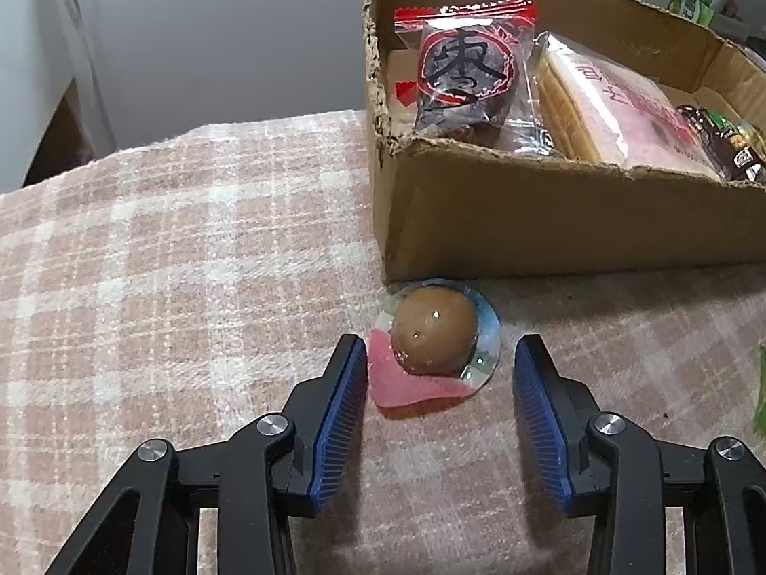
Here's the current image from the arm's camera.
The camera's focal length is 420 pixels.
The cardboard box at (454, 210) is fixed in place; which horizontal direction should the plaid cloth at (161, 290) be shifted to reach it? right
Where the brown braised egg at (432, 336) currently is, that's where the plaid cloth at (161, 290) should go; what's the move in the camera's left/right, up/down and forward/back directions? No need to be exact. right 10 cm, down 1 cm, back 0 cm
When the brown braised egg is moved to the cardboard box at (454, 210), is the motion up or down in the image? up
